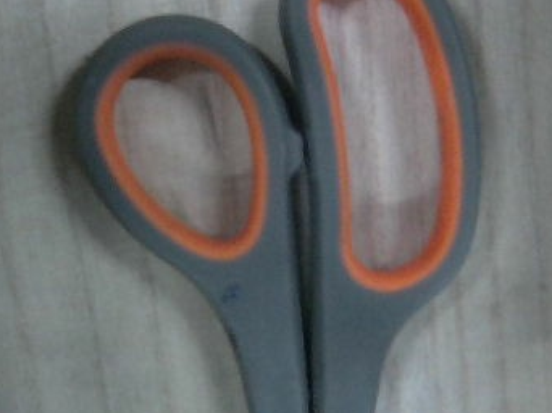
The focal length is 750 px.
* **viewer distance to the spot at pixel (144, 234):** 15.0 centimeters
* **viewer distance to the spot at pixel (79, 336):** 15.7 centimeters
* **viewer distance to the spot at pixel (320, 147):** 14.8 centimeters
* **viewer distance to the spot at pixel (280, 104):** 14.7 centimeters
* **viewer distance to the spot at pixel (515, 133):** 15.9 centimeters
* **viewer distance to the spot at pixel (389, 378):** 16.5 centimeters
